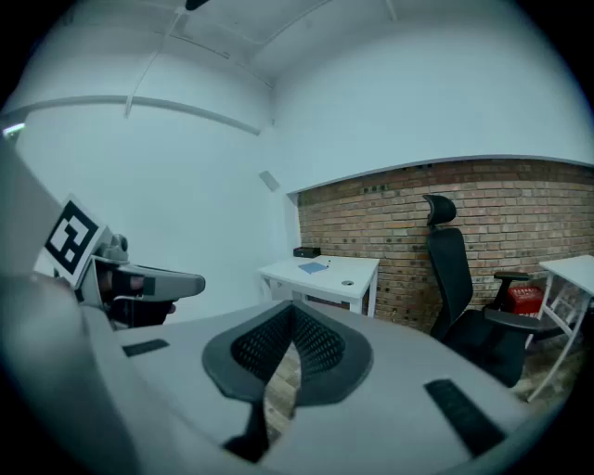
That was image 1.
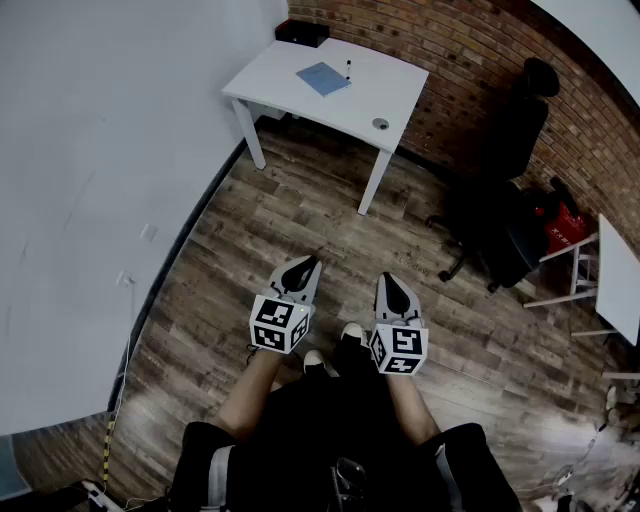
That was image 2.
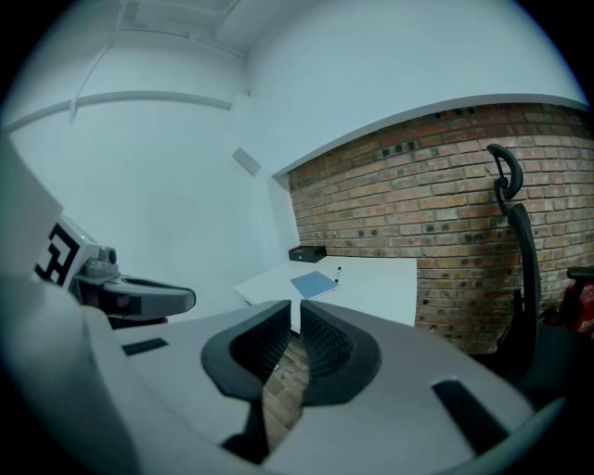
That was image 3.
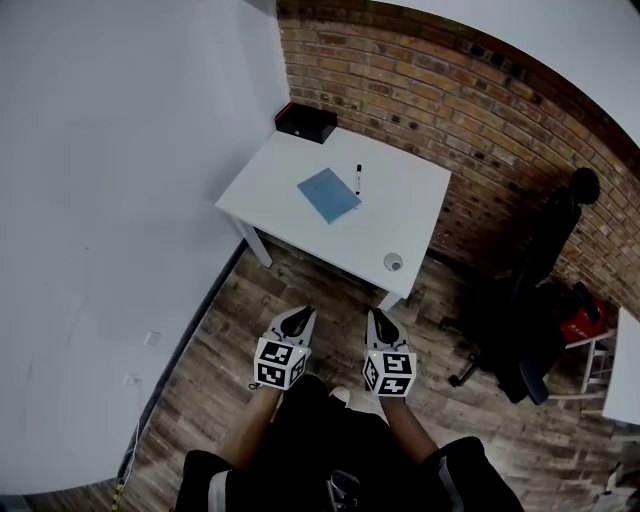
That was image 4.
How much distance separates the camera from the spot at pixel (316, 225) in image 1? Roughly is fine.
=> That's 1391 millimetres.
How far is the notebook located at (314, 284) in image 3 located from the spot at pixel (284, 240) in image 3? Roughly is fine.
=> Somewhere around 507 millimetres.
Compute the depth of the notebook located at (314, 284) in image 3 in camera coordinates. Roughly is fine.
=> Somewhere near 605 millimetres.
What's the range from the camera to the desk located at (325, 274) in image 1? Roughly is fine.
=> Somewhere near 866 millimetres.
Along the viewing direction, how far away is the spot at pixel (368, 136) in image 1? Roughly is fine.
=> I'd say 834 millimetres.
